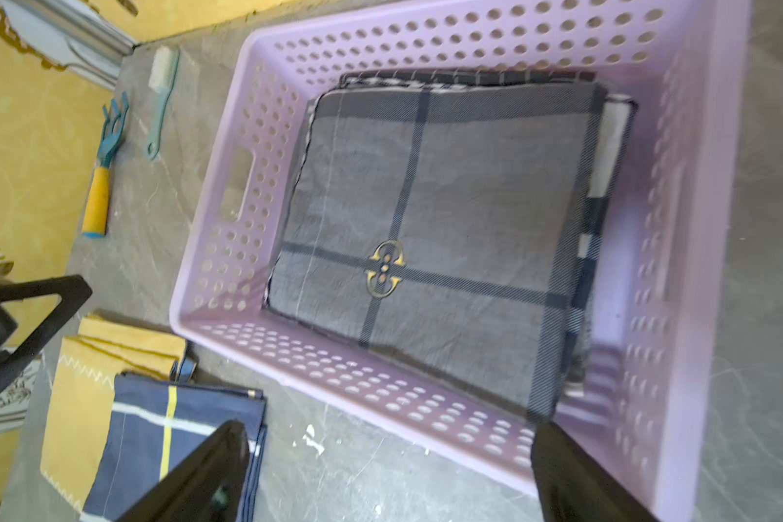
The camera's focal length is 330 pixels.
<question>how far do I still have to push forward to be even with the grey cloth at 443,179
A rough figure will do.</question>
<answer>about 175 mm</answer>
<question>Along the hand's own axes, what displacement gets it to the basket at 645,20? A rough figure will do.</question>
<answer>right: 152 mm, up: 115 mm, forward: 167 mm</answer>
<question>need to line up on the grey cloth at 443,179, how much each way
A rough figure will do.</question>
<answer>right: 44 mm, up: 24 mm</answer>
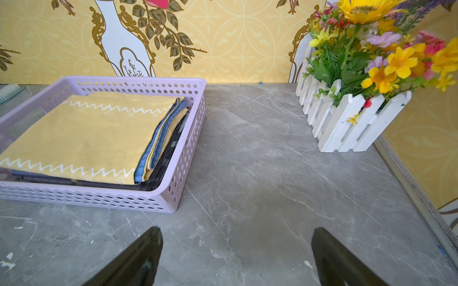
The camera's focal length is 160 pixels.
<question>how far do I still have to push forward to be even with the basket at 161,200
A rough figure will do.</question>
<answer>about 92 mm</answer>
